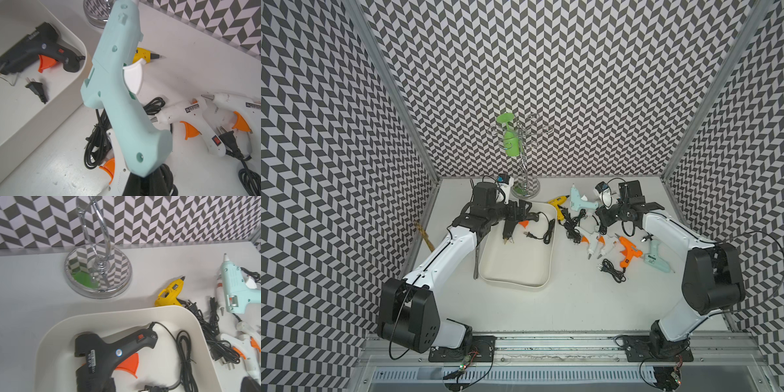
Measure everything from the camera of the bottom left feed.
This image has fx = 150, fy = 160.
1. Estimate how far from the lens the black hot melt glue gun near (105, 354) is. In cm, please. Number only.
27.8
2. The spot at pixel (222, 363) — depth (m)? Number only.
0.317
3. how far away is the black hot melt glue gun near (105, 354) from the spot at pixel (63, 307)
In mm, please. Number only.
144
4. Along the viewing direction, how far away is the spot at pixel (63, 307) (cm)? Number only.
35.7
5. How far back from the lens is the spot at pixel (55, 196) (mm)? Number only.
353
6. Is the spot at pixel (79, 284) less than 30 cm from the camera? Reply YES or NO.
NO.
